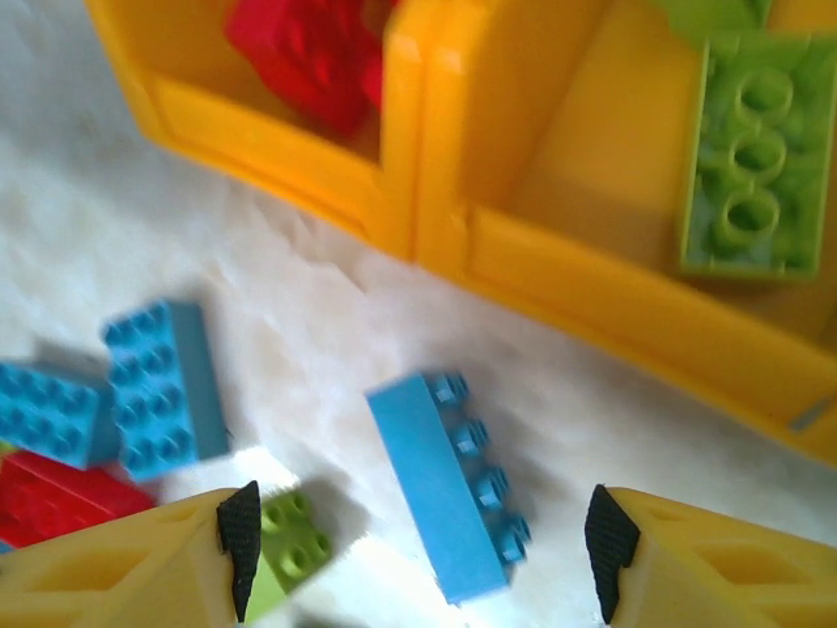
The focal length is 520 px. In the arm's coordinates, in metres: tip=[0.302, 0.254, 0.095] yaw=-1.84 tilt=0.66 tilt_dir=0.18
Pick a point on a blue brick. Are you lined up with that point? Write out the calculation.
Blue brick: at (475, 539)
Where the gripper would land if lowered vertically: (485, 467)
Gap right in the image: about -0.001 m
Gap up in the image: about -0.018 m
Image right, in the arm's axes = (cos(yaw), sin(yaw)) = (cos(-1.84), sin(-1.84)) = (-0.266, -0.964)
Image up, in the arm's axes = (-sin(yaw), cos(yaw)) = (0.964, -0.266)
Move = gap right * image right + gap up * image up = -0.001 * (-0.266, -0.964) + (-0.018) * (0.964, -0.266) = (-0.017, 0.006) m
Target = tip + move = (0.302, 0.254) + (-0.017, 0.006) = (0.285, 0.260) m
Distance to move = sqrt((-0.017)^2 + 0.006^2) = 0.018 m
Lined up (within 0.02 m)? 0.018 < 0.02, so yes
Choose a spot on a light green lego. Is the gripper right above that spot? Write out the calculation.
Light green lego: at (768, 101)
Where the gripper would land if lowered vertically: (485, 467)
Gap right in the image: about 0.079 m
Gap up in the image: about 0.100 m
Image right, in the arm's axes = (cos(yaw), sin(yaw)) = (cos(-1.84), sin(-1.84)) = (-0.266, -0.964)
Image up, in the arm's axes = (-sin(yaw), cos(yaw)) = (0.964, -0.266)
Move = gap right * image right + gap up * image up = 0.079 * (-0.266, -0.964) + 0.100 * (0.964, -0.266) = (0.075, -0.103) m
Target = tip + move = (0.302, 0.254) + (0.075, -0.103) = (0.377, 0.151) m
Distance to move = sqrt(0.075^2 + (-0.103)^2) = 0.127 m
Lined up (within 0.02 m)? 0.127 >= 0.02, so no
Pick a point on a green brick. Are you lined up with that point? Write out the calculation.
Green brick: at (696, 20)
Where the gripper would land if lowered vertically: (485, 467)
Gap right in the image: about 0.064 m
Gap up in the image: about 0.128 m
Image right, in the arm's axes = (cos(yaw), sin(yaw)) = (cos(-1.84), sin(-1.84)) = (-0.266, -0.964)
Image up, in the arm's axes = (-sin(yaw), cos(yaw)) = (0.964, -0.266)
Move = gap right * image right + gap up * image up = 0.064 * (-0.266, -0.964) + 0.128 * (0.964, -0.266) = (0.106, -0.096) m
Target = tip + move = (0.302, 0.254) + (0.106, -0.096) = (0.408, 0.158) m
Distance to move = sqrt(0.106^2 + (-0.096)^2) = 0.143 m
Lined up (within 0.02 m)? 0.143 >= 0.02, so no
